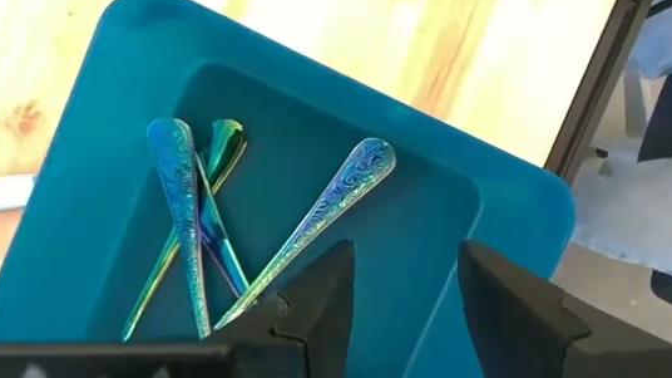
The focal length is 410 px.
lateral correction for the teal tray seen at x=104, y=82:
left
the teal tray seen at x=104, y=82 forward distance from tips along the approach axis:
4.8 cm
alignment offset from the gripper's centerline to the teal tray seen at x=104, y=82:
left by 10.4 cm, up by 4.1 cm
